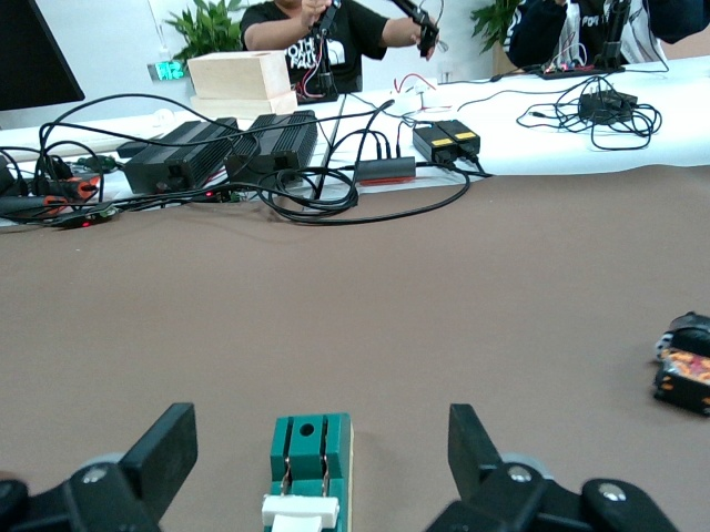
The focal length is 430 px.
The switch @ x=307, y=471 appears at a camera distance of 246 millimetres.
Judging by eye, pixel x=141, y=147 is 925 millimetres from the camera.
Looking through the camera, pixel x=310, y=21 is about 1272 millimetres away.
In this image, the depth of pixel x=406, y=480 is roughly 275 millimetres.
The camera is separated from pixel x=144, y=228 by 614 millimetres.
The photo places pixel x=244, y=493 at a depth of 279 millimetres.
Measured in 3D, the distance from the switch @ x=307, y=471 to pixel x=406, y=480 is 69 millimetres.
